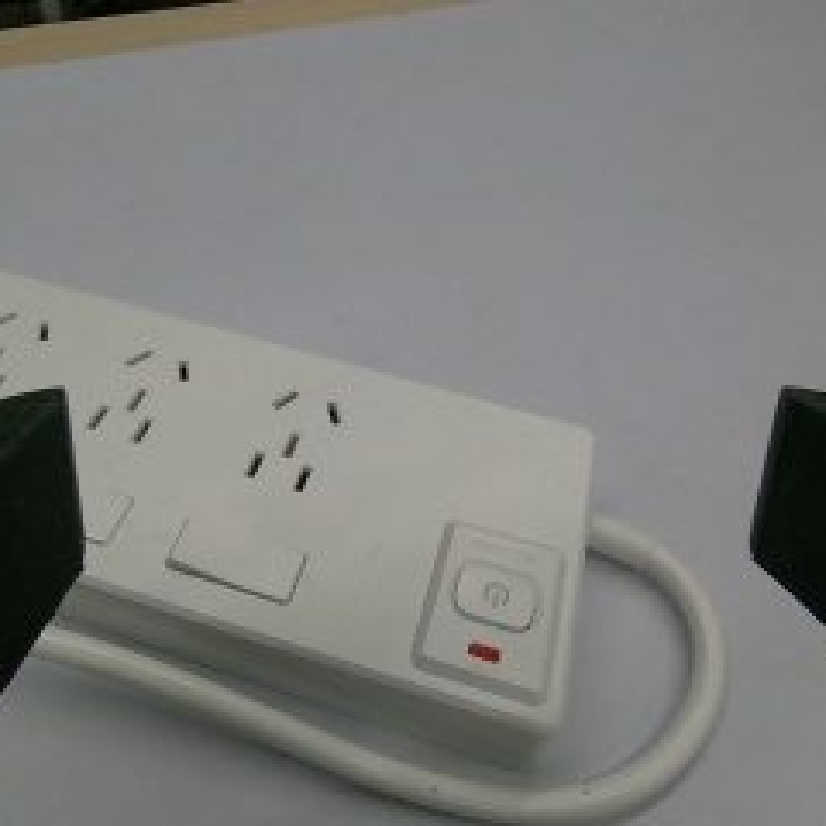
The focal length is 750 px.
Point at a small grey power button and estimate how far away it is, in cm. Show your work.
Pixel: (497, 597)
Opposite edges: (457, 584), (536, 608)
Apparent size = √((536 - 457)² + (608 - 584)²) = 83 px
True size ≈ 1.8 cm
Depth = focal length × true size / apparent size = 750 × 1.8 / 83 = 16.3 cm
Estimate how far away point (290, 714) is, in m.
0.170
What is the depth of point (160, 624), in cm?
16.6
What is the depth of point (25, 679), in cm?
17.0
